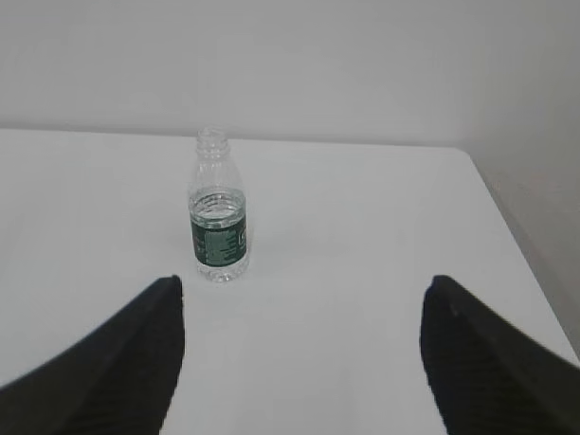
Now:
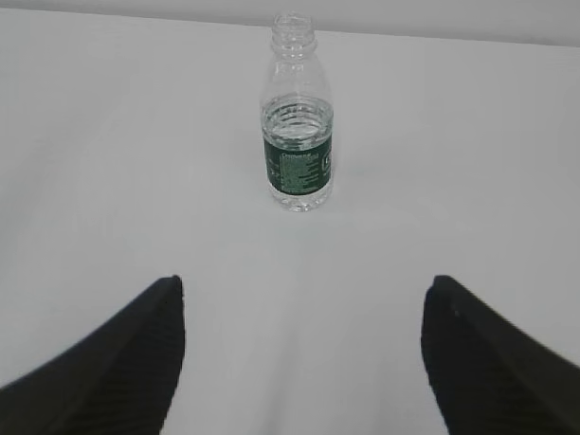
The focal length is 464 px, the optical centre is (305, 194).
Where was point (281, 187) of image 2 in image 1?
[206, 260]
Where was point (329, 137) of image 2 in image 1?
[243, 218]
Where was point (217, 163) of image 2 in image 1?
[149, 247]
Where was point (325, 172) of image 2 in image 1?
[241, 246]
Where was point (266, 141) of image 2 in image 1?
[193, 222]
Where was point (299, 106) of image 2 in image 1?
[218, 195]
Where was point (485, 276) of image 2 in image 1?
[370, 318]
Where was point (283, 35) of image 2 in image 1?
[205, 143]
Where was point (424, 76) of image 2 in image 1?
[318, 171]
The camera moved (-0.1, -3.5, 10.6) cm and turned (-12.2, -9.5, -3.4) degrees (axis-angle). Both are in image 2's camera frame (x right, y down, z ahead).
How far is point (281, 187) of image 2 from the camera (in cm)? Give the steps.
Same point in image 1: (206, 260)
Lens distortion: small
With the camera's turn undone = (206, 260) rotated by (12.2, 9.5, 3.4) degrees = (284, 157)
Disparity in y = 157 - 187 = -30 px
Pixels from centre = 157 - 194 = -37 px
Depth = (focal length × move down - pixels from centre × move ahead) / disparity = (464 × (-3.5) - (-37) × 10.6) / (-30) = (-1624 - (-392.2)) / (-30) = -1231.8 / (-30) = 41.1 cm
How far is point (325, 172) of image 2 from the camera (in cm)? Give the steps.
Same point in image 1: (241, 246)
Lens distortion: small
With the camera's turn undone = (241, 246) rotated by (12.2, 9.5, 3.4) degrees = (319, 145)
Disparity in y = 145 - 172 = -27 px
Pixels from centre = 145 - 194 = -49 px
Depth = (focal length × move down - pixels from centre × move ahead) / disparity = (464 × (-3.5) - (-49) × 10.6) / (-27) = (-1624 - (-519.4)) / (-27) = -1104.6 / (-27) = 40.9 cm
